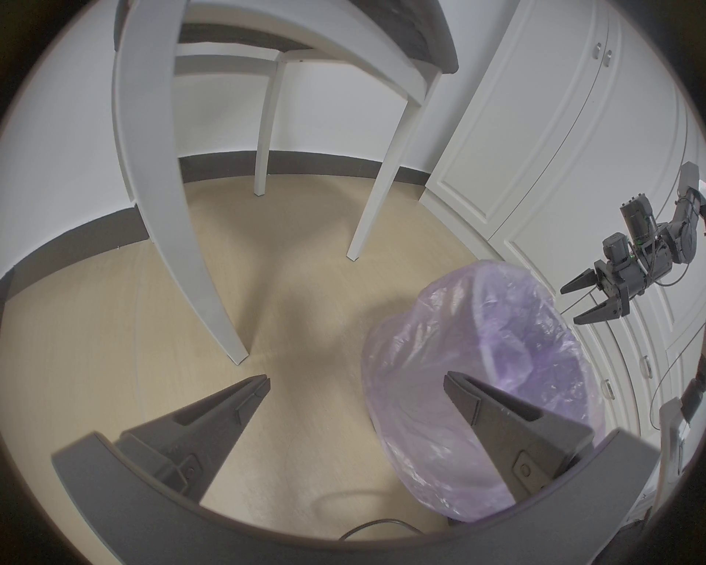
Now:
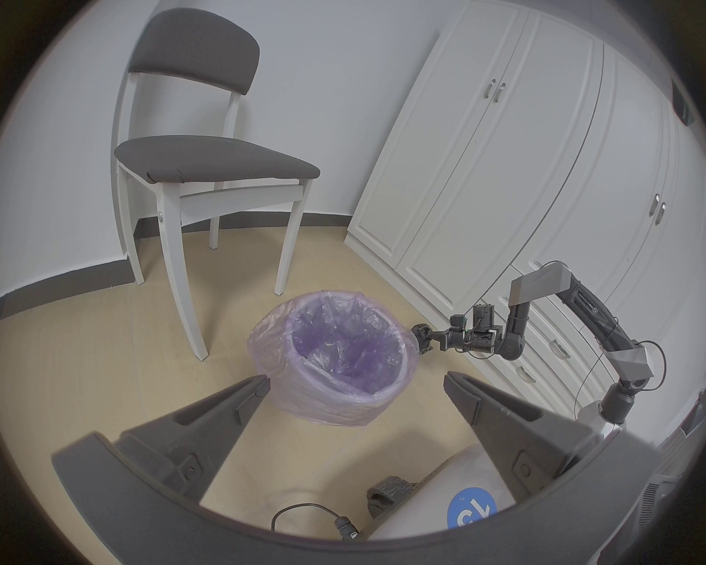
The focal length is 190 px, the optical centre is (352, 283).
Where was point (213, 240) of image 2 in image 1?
[259, 184]
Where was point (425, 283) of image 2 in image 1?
[526, 263]
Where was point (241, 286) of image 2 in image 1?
[299, 245]
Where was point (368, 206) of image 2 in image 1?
[456, 158]
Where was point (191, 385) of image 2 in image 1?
hidden
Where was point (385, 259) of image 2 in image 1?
[477, 226]
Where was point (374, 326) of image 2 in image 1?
[544, 330]
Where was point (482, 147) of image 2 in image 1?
out of view
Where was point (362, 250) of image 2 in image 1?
[443, 213]
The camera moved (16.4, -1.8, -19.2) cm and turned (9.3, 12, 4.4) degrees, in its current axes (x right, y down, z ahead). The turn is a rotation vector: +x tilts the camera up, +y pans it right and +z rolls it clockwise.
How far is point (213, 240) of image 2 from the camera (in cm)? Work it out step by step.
Same point in image 1: (259, 184)
Lens distortion: too large to triangulate
Depth by eye ≈ 65.9 cm
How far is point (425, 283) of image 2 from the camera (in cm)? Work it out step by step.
Same point in image 1: (526, 263)
Lens distortion: too large to triangulate
Depth by eye ≈ 86.4 cm
